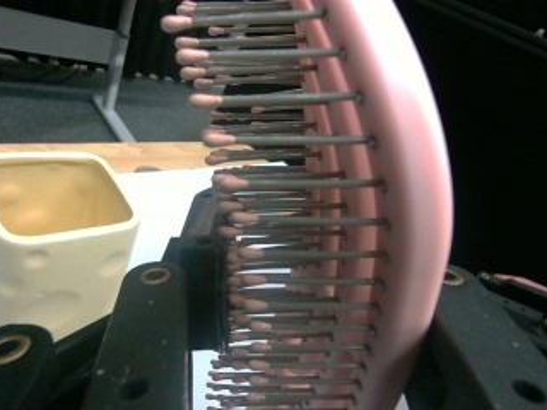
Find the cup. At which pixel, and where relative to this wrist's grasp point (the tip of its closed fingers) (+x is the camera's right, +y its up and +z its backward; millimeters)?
(48, 238), offset (-116, -10, -68)

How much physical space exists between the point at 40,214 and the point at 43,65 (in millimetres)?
2018

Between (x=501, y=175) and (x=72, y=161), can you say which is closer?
(x=72, y=161)

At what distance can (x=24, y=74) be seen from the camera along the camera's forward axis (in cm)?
168.5

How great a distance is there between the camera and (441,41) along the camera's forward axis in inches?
41.08

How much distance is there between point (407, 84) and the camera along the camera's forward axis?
0.185ft

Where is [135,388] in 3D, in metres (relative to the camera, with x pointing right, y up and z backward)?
(-0.019, -0.025, -0.048)

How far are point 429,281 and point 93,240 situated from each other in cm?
18.6

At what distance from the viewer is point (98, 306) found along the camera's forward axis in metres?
0.244

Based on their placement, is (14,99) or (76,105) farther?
(76,105)

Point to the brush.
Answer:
[359,212]

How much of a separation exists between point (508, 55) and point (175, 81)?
1943 mm

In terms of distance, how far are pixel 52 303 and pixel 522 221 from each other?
41.20 inches

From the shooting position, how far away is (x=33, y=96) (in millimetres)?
1580

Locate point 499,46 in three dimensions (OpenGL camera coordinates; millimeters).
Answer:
(555, 390, -955)

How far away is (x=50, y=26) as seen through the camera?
136.7cm

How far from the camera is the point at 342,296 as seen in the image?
71mm

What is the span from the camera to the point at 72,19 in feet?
4.922

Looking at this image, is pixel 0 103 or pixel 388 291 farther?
pixel 0 103
